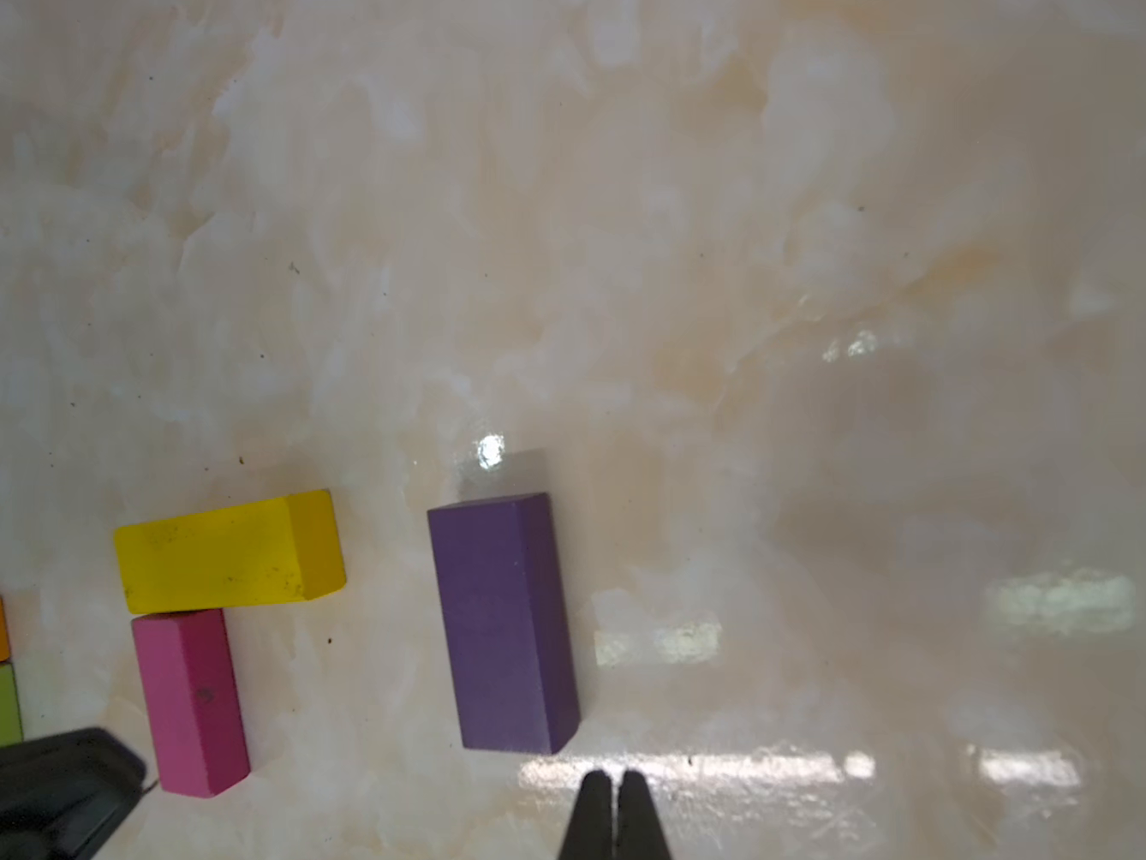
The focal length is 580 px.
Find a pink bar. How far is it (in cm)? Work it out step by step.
Pixel: (182, 647)
Edge pixels: (176, 613), (208, 797)
Size in the image = √((208 - 176)² + (797 - 613)²) = 187 px
Physical size ≈ 6.0 cm
Depth = focal length · physical size / size in the image = 580 · 6.0 / 187 = 18.6 cm
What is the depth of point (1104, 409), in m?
0.110
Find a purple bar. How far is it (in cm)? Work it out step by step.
Pixel: (491, 536)
Edge pixels: (487, 500), (523, 751)
Size in the image = √((523 - 487)² + (751 - 500)²) = 254 px
Physical size ≈ 6.1 cm
Depth = focal length · physical size / size in the image = 580 · 6.1 / 254 = 13.9 cm
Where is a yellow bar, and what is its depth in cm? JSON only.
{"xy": [251, 554], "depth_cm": 17.7}
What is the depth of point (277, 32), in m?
0.176
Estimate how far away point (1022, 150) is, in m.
0.111
